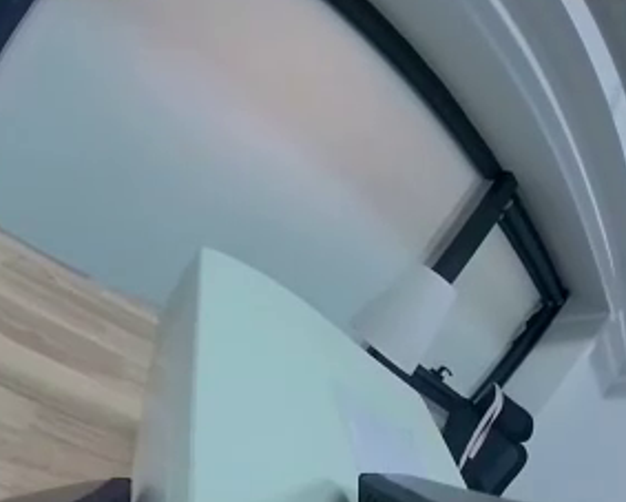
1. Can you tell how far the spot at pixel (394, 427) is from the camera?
Roughly 13.9 cm from the viewpoint.
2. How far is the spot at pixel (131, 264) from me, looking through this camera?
90.3 cm.
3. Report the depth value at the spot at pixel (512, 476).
129.4 cm from the camera.
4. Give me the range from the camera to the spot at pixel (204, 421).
Maybe 7.7 cm.
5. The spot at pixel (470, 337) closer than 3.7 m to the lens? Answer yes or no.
yes
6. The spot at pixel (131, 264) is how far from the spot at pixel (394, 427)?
Just about 95.7 cm.
